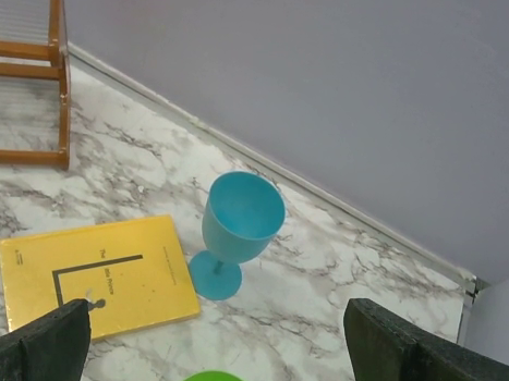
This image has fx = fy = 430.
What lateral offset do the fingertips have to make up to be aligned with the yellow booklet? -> About 12.6 cm to the left, I think.
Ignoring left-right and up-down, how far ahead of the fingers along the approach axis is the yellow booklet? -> It's 25.0 cm.
